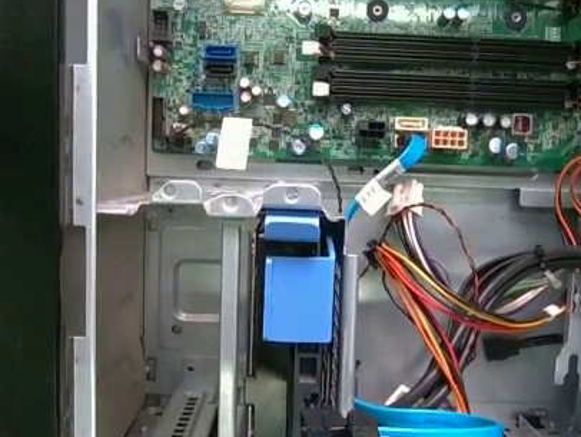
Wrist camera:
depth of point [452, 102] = 297mm
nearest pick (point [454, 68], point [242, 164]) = point [242, 164]
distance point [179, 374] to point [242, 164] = 149mm
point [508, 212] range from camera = 319mm
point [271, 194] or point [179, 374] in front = point [271, 194]
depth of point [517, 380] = 332mm
